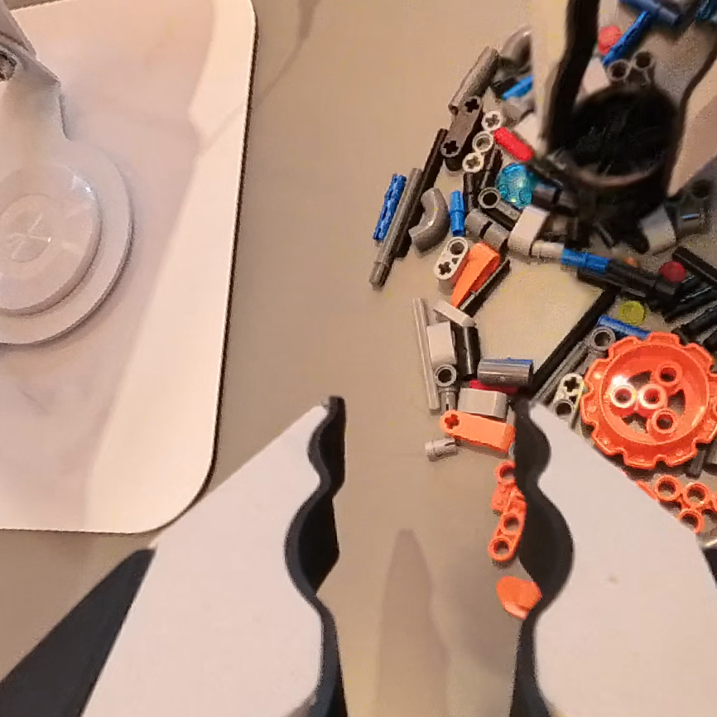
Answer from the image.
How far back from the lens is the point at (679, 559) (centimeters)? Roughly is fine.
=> 8 cm
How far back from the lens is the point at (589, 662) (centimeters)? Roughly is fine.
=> 7 cm
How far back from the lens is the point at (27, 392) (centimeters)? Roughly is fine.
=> 28 cm
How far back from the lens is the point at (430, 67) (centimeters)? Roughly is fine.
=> 26 cm
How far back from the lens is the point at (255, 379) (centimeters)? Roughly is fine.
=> 25 cm
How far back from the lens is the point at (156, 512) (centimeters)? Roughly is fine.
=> 24 cm
